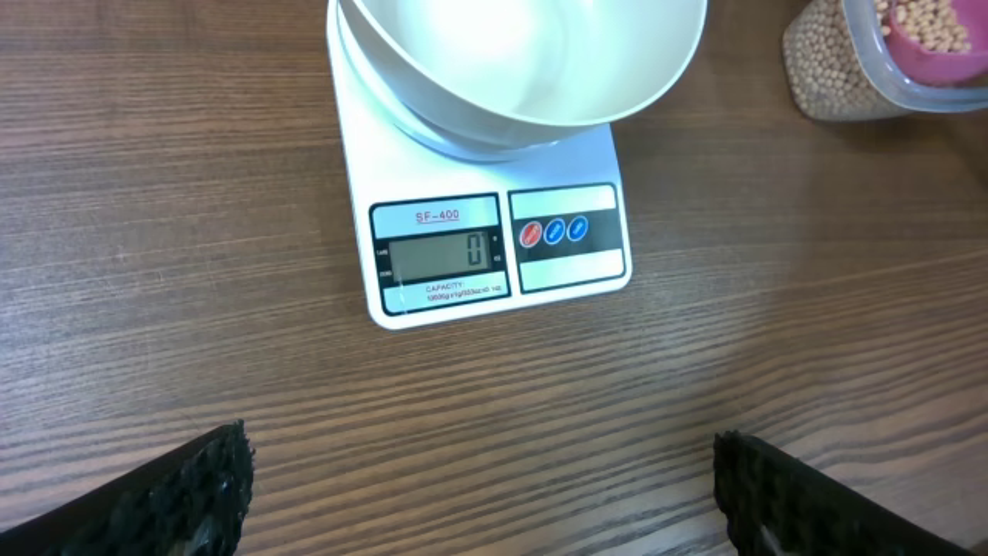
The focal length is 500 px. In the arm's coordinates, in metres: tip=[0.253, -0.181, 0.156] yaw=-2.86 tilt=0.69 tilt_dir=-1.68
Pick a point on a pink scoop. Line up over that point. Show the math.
Pink scoop: at (937, 68)
Going straight down, the gripper lands at: (391, 400)
Gap right in the image: about 0.318 m
Gap up in the image: about 0.203 m
Image right, in the arm's axes = (cos(yaw), sin(yaw)) = (cos(-2.86), sin(-2.86)) = (-0.961, -0.278)
Image up, in the arm's axes = (-sin(yaw), cos(yaw)) = (0.278, -0.961)
Move = gap right * image right + gap up * image up = 0.318 * (-0.961, -0.278) + 0.203 * (0.278, -0.961) = (-0.249, -0.283) m
Target = tip + move = (0.253, -0.181) + (-0.249, -0.283) = (0.004, -0.464) m
Length of the move = sqrt((-0.249)^2 + (-0.283)^2) = 0.377 m
Lined up before the move (within 0.02 m)? 0.377 >= 0.02, so no
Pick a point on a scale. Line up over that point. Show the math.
Scale: at (491, 226)
Going straight down, the gripper lands at: (391, 400)
Gap right in the image: about 0.045 m
Gap up in the image: about 0.090 m
Image right, in the arm's axes = (cos(yaw), sin(yaw)) = (cos(-2.86), sin(-2.86)) = (-0.961, -0.278)
Image up, in the arm's axes = (-sin(yaw), cos(yaw)) = (0.278, -0.961)
Move = gap right * image right + gap up * image up = 0.045 * (-0.961, -0.278) + 0.090 * (0.278, -0.961) = (-0.018, -0.099) m
Target = tip + move = (0.253, -0.181) + (-0.018, -0.099) = (0.235, -0.280) m
Length of the move = sqrt((-0.018)^2 + (-0.099)^2) = 0.101 m
Lined up before the move (within 0.02 m)? 0.101 >= 0.02, so no
